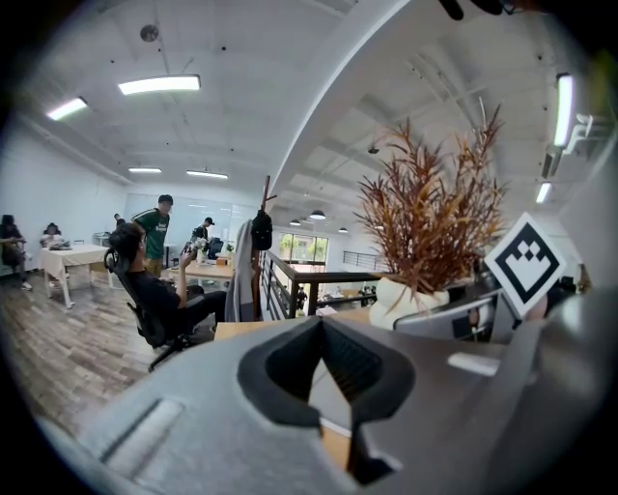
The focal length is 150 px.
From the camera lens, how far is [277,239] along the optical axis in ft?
20.71

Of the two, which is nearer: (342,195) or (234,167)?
(234,167)

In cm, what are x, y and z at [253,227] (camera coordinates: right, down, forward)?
(-41.3, -12.5, 94.0)

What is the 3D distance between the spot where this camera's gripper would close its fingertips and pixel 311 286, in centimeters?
96.2

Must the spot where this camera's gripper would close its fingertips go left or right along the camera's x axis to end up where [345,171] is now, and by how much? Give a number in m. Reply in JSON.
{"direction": "right", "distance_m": 0.947}

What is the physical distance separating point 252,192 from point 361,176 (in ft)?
11.92

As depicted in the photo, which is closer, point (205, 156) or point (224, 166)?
point (205, 156)

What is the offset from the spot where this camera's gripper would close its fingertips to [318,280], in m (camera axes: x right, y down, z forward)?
(0.020, 0.199, 0.929)

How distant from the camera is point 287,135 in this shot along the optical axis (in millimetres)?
2816

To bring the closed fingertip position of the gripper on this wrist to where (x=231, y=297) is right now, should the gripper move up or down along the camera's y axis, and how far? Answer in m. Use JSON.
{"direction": "down", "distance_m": 0.314}

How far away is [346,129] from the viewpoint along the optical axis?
245.7 centimetres

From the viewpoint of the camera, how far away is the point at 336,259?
6508 millimetres

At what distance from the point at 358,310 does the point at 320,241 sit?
5489 mm

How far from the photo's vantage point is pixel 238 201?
4.45 m

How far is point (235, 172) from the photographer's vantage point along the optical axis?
13.221 ft

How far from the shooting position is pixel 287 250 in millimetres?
6316

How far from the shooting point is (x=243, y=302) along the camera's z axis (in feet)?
3.14

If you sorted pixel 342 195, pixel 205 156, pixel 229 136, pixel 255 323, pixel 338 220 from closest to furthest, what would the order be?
pixel 255 323, pixel 229 136, pixel 205 156, pixel 342 195, pixel 338 220

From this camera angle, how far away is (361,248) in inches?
263.38

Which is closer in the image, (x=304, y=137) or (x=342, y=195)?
(x=304, y=137)

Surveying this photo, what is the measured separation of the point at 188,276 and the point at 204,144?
12.100 ft

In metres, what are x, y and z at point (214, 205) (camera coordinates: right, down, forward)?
(-3.331, -1.364, 4.236)

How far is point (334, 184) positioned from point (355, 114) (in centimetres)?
268.0

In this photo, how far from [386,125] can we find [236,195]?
4.58 metres

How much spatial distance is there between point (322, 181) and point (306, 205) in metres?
1.86

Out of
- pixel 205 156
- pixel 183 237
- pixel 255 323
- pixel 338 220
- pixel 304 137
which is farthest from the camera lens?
pixel 338 220

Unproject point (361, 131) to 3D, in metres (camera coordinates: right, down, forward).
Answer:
(0.967, -2.345, 2.465)
